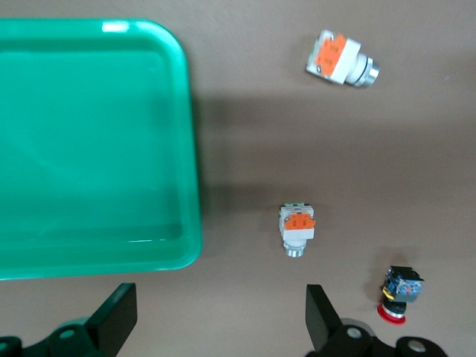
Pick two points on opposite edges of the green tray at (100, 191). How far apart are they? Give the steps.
Real size: about 27.9 cm
Opposite edges: (100, 19), (100, 273)
Size in pixels = 273 - 19 = 254 px
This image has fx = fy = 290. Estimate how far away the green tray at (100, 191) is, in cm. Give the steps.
Distance = focal length * real size / size in pixels = 290 * 27.9 / 254 = 31.9 cm
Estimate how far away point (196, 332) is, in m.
0.448
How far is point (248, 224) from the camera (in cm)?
36.6
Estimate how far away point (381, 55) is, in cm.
29.1
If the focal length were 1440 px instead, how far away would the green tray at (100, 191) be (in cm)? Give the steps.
Distance = focal length * real size / size in pixels = 1440 * 27.9 / 254 = 158.2 cm
